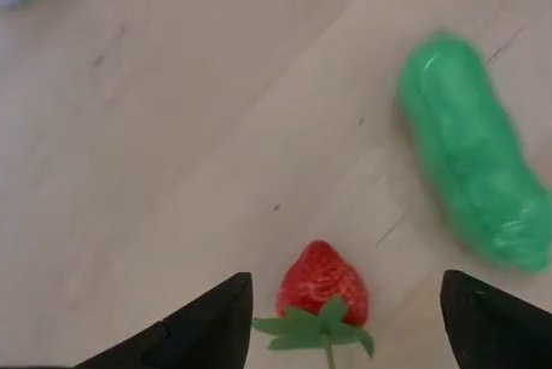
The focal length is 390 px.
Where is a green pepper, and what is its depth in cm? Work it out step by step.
Pixel: (474, 151)
Edge pixels: (417, 46), (533, 272)
Span in the image = sqrt((533 - 417)^2 + (272 - 46)^2) = 254 px
Real span: about 8.6 cm
Distance = focal length * real span / span in the image = 390 * 8.6 / 254 = 13.2 cm
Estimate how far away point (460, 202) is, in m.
0.13
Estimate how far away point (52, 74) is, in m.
0.16
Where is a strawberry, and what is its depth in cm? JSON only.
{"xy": [321, 281], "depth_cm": 12.5}
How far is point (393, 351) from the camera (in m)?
0.14
